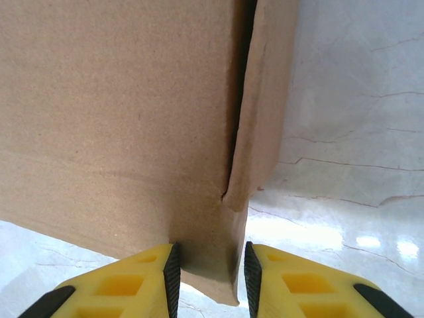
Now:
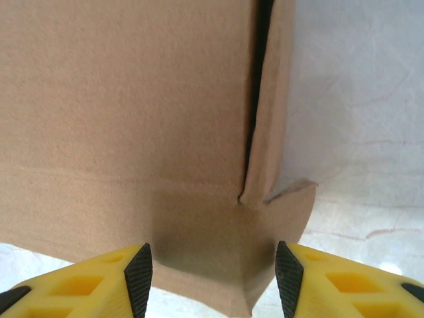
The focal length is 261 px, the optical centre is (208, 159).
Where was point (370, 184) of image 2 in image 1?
[388, 144]
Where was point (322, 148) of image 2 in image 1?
[335, 102]
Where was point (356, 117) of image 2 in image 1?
[377, 64]
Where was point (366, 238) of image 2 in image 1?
[379, 205]
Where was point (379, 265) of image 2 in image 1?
[393, 235]
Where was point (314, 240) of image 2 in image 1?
[320, 206]
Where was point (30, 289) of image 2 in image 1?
on the gripper
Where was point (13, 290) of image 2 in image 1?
on the gripper
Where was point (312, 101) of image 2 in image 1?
[325, 47]
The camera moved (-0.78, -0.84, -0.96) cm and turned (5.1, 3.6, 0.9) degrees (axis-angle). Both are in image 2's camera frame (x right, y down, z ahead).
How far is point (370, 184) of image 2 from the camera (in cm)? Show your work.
Same point in image 1: (388, 144)
Lens distortion: small
With the camera's turn undone = (388, 144) rotated by (-5.1, -3.6, -0.9) degrees = (364, 165)
Shift in y = 165 - 184 = -19 px
Pixels from centre = 165 - 159 = 6 px
Depth = (focal length * move down - pixels from centre * move ahead) / shift = (261 * (-0.84) - 6 * (-0.96)) / (-19) = (-219.24 - (-5.76)) / (-19) = -213.48 / (-19) = 11.2 cm
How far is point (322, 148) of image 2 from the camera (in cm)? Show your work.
Same point in image 1: (335, 102)
Lens distortion: small
With the camera's turn undone = (335, 102) rotated by (-5.1, -3.6, -0.9) degrees = (313, 125)
Shift in y = 125 - 148 = -23 px
Pixels from centre = 125 - 159 = -34 px
Depth = (focal length * move down - pixels from centre * move ahead) / shift = (261 * (-0.84) - (-34) * (-0.96)) / (-23) = (-219.24 - 32.64) / (-23) = -251.88 / (-23) = 11.0 cm
